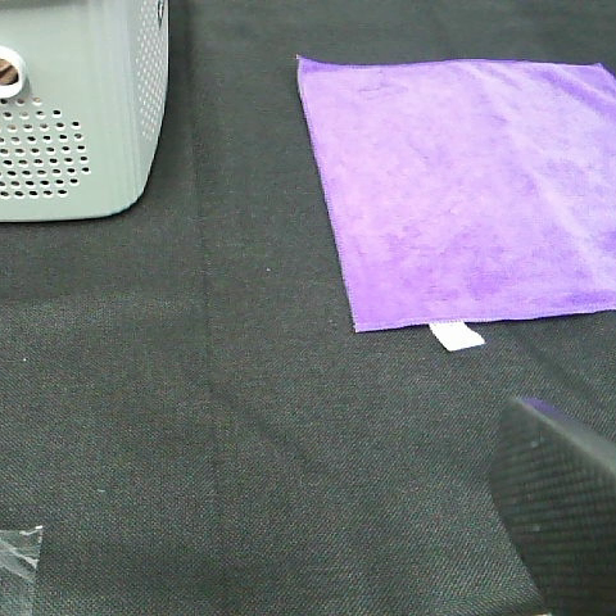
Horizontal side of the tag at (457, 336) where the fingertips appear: left
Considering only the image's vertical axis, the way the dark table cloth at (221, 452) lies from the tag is down.
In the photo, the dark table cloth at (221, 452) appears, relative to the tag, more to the left.
